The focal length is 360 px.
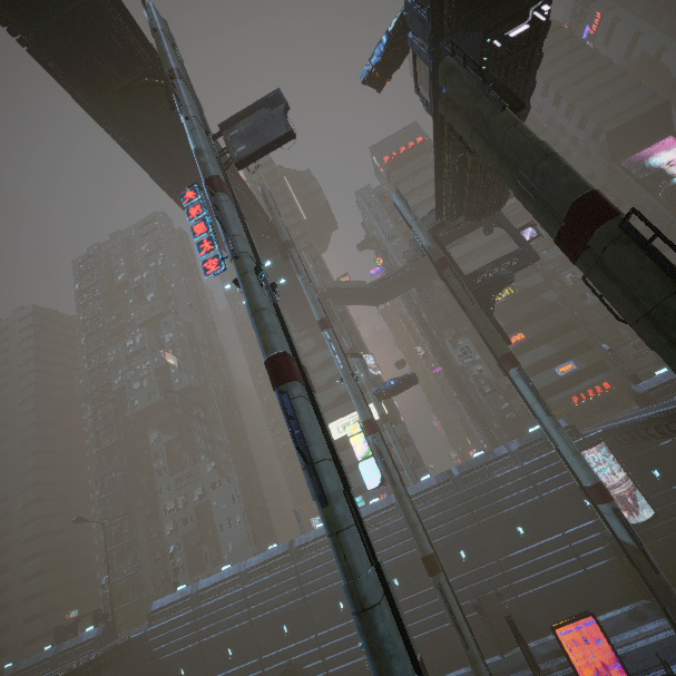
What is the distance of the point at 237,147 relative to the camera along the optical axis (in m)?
17.6

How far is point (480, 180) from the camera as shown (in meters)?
22.3

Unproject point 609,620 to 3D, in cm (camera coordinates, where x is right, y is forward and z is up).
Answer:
(2059, 2697, -2146)

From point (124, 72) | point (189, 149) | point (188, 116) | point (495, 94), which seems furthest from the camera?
point (189, 149)

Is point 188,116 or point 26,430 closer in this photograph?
point 188,116

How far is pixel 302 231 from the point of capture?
64.4 metres

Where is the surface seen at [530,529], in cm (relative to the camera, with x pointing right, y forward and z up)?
(1691, 3131, -1686)

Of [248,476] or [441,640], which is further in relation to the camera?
[248,476]

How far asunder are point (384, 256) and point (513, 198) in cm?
2175

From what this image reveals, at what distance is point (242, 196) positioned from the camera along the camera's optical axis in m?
31.9

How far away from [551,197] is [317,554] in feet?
119

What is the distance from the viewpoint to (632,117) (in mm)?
51110

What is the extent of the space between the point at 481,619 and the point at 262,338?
32.9 meters

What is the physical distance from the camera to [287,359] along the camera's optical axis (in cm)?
1139

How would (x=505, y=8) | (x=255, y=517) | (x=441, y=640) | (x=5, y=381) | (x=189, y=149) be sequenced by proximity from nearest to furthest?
1. (x=505, y=8)
2. (x=189, y=149)
3. (x=441, y=640)
4. (x=255, y=517)
5. (x=5, y=381)

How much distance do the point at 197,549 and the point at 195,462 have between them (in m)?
13.3

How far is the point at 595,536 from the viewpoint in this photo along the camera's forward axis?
29854 millimetres

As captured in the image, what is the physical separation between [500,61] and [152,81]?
1904cm

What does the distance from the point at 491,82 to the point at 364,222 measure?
56844 millimetres

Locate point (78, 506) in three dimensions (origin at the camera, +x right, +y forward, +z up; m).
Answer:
(-51.26, 68.98, -33.19)

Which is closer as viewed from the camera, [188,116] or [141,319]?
[188,116]

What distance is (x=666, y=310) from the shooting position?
30.6 feet

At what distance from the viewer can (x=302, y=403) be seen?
10.7 m
